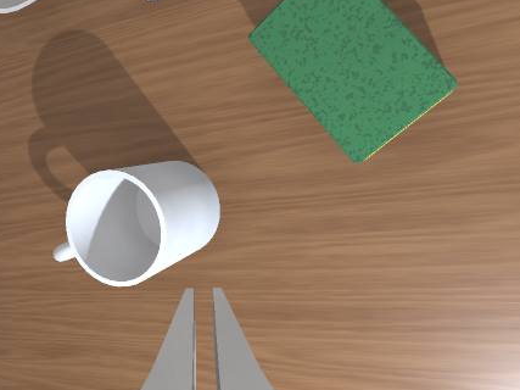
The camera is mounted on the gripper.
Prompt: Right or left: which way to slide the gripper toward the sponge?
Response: right

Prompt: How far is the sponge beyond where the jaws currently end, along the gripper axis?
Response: 13.9 cm

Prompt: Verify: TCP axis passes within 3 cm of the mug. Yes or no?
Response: no

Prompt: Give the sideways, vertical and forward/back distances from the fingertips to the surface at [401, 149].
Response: 11.3 cm to the right, 1.4 cm up, 15.7 cm forward

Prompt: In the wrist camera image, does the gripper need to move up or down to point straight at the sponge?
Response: up

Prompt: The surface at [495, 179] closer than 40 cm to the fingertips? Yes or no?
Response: yes

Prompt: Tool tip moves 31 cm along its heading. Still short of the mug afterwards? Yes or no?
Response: no

